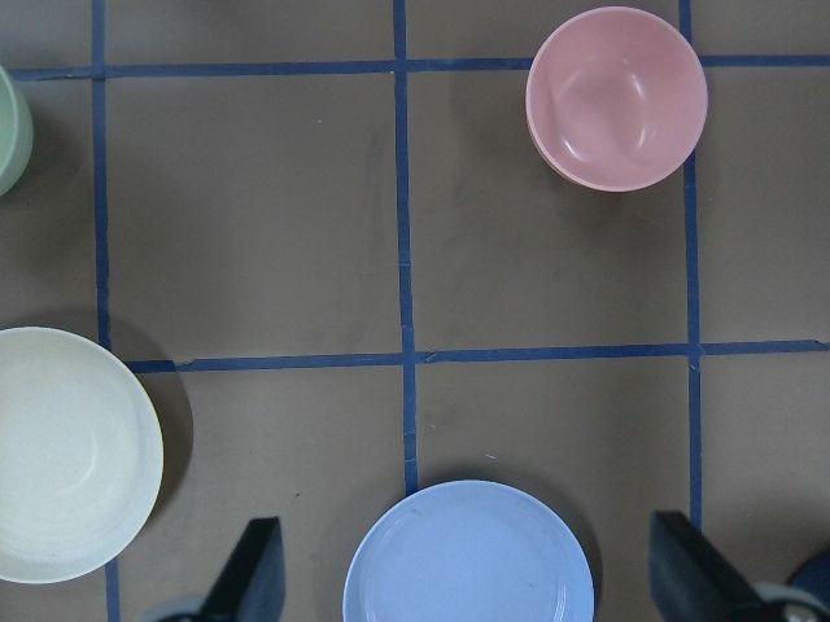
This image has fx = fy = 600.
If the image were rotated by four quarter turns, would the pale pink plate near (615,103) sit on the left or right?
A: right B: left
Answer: A
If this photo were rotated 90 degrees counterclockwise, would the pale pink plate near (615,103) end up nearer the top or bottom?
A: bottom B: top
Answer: B
